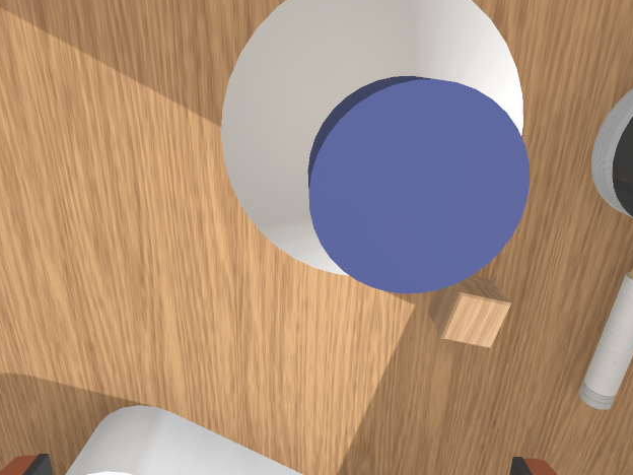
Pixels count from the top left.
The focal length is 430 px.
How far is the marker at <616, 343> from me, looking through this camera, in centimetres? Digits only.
22.4
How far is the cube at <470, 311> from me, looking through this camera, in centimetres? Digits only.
20.0
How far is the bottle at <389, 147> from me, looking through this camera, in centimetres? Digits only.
5.6
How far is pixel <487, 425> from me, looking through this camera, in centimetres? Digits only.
26.1
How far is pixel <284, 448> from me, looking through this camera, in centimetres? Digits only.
26.3
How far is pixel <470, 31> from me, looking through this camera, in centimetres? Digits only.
8.3
